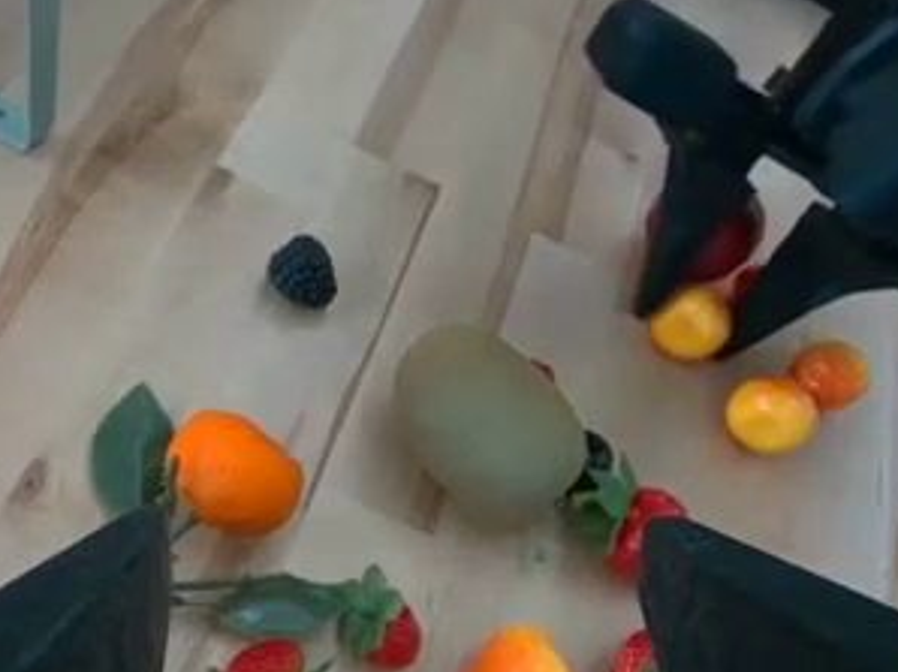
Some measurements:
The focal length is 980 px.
> If the kiwi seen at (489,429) and the red apple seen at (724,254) traded places in a tray, with the red apple moving to where the kiwi is, which way in the image would the red apple move, left or right?
left
> Someone named the side of the red apple that the kiwi is on and got it wrong. Which side did they name, left or right?
right
> Ranked by vertical place in the image, with rank 1 nearest the top edge, which of the red apple or the kiwi has the higher-numbered rank?
the kiwi
> If fog creeps into the image from the bottom edge, which of the red apple or the kiwi is swallowed first?
the kiwi
